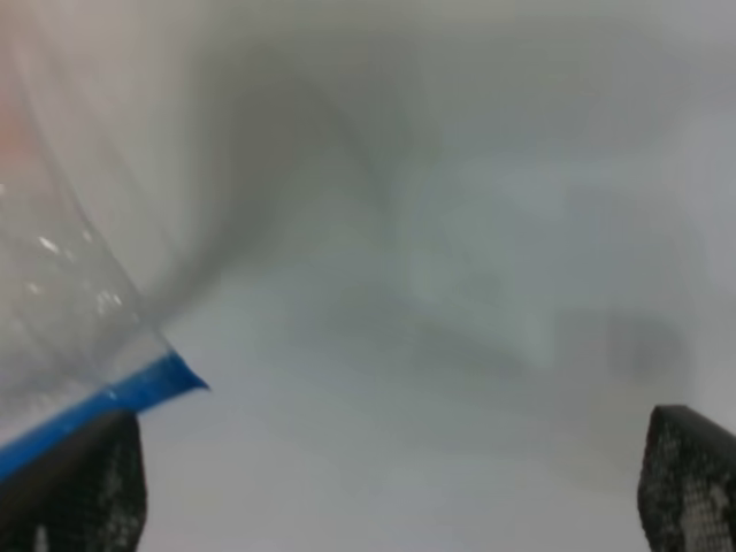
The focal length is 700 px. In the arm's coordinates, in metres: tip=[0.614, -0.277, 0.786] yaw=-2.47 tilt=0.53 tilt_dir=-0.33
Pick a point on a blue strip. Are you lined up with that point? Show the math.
Blue strip: pixel (167, 378)
Where the gripper would land: (424, 420)
Error right in the picture ≈ -0.063 m
Error up in the picture ≈ 0.007 m
Picture right, in the arm's axes = (cos(yaw), sin(yaw)) = (cos(-2.47), sin(-2.47)) = (-0.783, -0.622)
Picture up, in the arm's axes = (-sin(yaw), cos(yaw)) = (0.622, -0.783)
Move = error right · picture right + error up · picture up = -0.063 · (-0.783, -0.622) + 0.007 · (0.622, -0.783) = (0.054, 0.034) m
Goal = tip + move = (0.614, -0.277) + (0.054, 0.034) = (0.668, -0.243) m
Distance to move = √(0.054² + 0.034²) = 0.064 m
Lined up (within 0.02 m)? 0.064 ≥ 0.02, so no
